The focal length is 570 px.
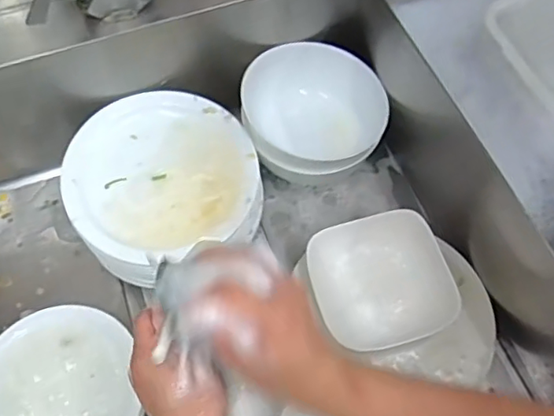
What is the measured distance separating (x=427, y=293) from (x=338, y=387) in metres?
0.297

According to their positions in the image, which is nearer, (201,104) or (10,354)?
(10,354)

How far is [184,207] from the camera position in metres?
0.675

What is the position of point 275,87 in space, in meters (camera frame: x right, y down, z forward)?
(-0.002, -0.159, 0.741)

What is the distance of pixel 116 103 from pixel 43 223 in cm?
18.9

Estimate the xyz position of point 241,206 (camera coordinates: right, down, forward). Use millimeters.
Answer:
(-41, -2, 661)

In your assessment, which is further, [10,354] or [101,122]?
[101,122]

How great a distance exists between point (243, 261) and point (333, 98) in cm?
43.0

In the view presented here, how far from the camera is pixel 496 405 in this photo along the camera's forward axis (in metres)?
0.336

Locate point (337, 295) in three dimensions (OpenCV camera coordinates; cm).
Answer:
(6.8, 9.8, 65.3)

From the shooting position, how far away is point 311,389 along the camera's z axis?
0.367 m

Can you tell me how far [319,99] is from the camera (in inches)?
29.62

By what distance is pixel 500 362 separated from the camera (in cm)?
64.6

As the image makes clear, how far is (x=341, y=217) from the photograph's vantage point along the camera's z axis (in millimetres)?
749

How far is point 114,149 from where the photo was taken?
694 millimetres

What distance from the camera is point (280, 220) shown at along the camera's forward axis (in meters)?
0.747

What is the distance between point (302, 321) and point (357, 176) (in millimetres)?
440

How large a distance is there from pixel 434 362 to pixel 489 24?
448 mm

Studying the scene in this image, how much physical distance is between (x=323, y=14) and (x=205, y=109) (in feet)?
0.705

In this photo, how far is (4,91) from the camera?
0.756 meters
